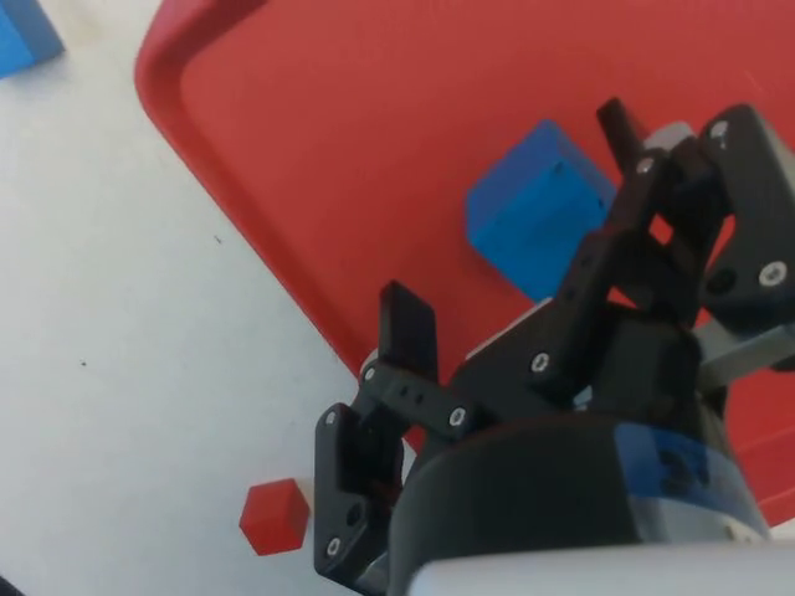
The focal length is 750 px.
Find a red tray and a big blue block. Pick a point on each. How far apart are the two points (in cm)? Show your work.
Red tray: at (338, 123), depth ≈ 33.3 cm
Big blue block: at (531, 211), depth ≈ 29.0 cm
Gap across the image ≈ 8.9 cm
Depth gap = 33.3 − 29.0 = 4.3 cm
Total distance = √(gap across the image² + depth gap²) = √(8.9² + 4.3²) = 9.9 cm
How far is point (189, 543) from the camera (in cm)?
48.6
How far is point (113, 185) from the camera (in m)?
0.358
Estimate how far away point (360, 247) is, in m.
0.364
